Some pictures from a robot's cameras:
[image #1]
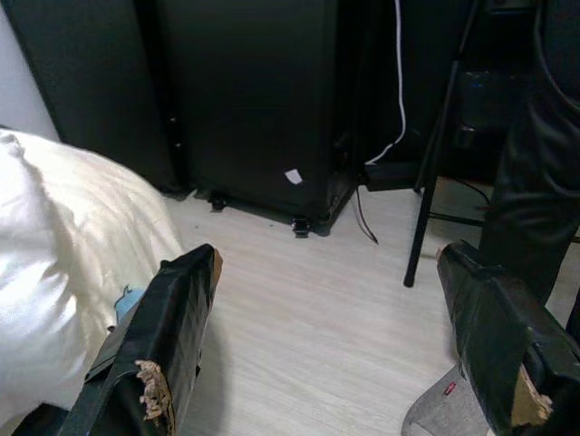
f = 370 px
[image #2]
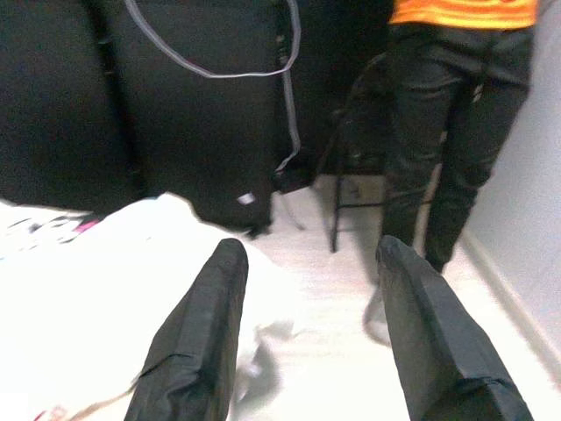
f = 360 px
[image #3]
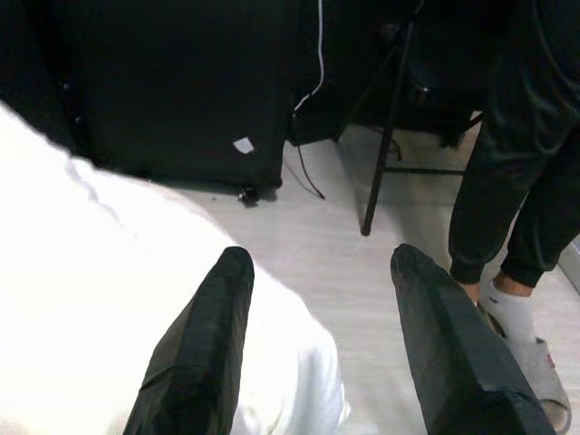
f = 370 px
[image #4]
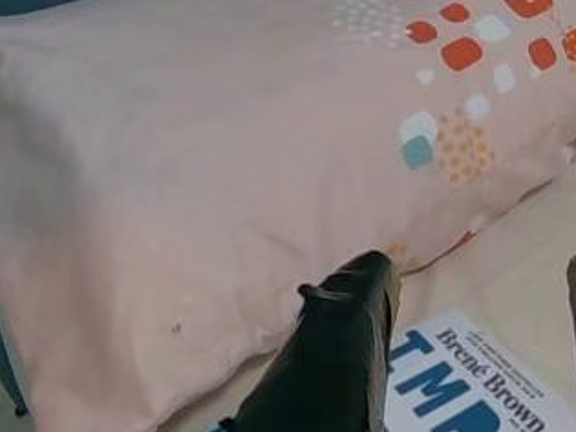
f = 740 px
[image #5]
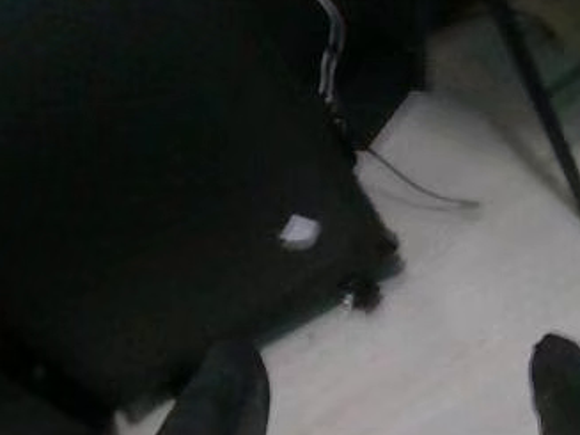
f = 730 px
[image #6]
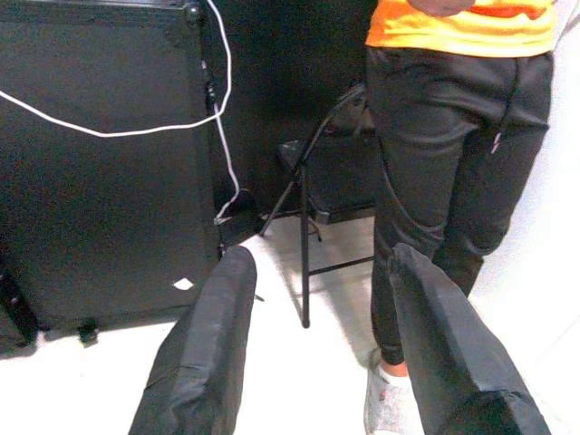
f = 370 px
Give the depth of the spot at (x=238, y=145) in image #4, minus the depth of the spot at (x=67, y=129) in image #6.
-6.2 in
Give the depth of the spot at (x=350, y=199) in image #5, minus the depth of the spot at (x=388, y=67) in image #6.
9.0 in
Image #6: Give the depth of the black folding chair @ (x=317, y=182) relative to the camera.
~38.4 in
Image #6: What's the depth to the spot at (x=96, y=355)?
~36.6 in
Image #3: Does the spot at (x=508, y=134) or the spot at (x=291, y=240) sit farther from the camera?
the spot at (x=291, y=240)
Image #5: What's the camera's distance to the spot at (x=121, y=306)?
~32.9 in
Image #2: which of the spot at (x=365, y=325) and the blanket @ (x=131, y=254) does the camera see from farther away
the spot at (x=365, y=325)
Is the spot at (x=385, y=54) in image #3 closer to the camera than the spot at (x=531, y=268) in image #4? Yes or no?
no
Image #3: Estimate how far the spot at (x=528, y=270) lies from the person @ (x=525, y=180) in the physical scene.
~9.8 in
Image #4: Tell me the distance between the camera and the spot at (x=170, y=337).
~16.2 in
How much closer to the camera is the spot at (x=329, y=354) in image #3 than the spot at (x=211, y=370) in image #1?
18.5 in
